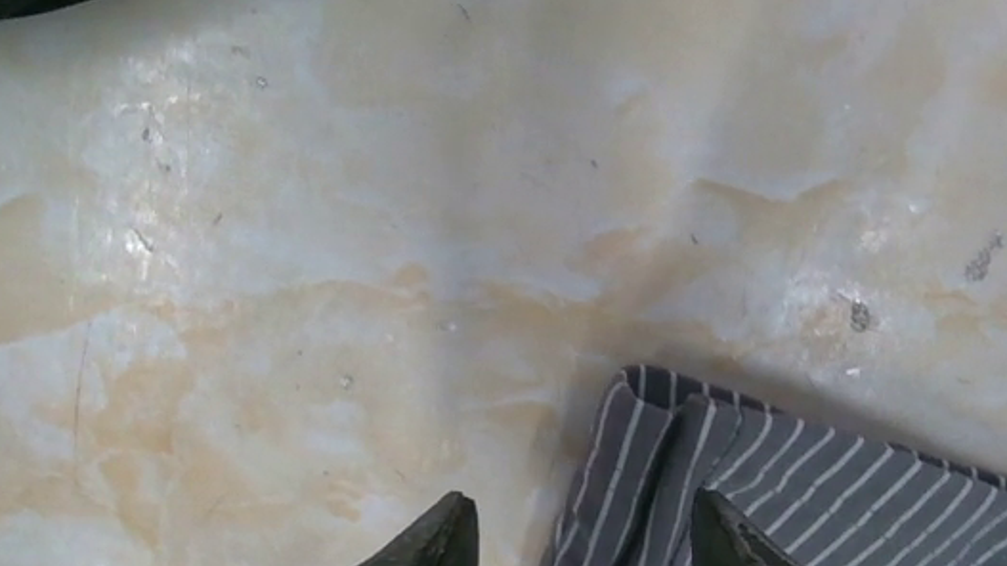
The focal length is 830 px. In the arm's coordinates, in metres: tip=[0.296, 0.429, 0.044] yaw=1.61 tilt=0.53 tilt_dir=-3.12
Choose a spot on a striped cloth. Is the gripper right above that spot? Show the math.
Striped cloth: at (866, 561)
Where the gripper would land: (584, 457)
Offset right in the picture ≈ 0.061 m
Offset up in the picture ≈ -0.024 m
Picture right, in the arm's axes = (cos(yaw), sin(yaw)) = (cos(1.61), sin(1.61)) = (-0.039, 0.999)
Picture up, in the arm's axes = (-sin(yaw), cos(yaw)) = (-0.999, -0.039)
Move = offset right * picture right + offset up * picture up = 0.061 * (-0.039, 0.999) + (-0.024) * (-0.999, -0.039) = (0.022, 0.062) m
Target = tip + move = (0.296, 0.429) + (0.022, 0.062) = (0.318, 0.491) m
Length of the move = sqrt(0.022^2 + 0.062^2) = 0.066 m
Lined up (within 0.02 m)? 0.066 >= 0.02, so no
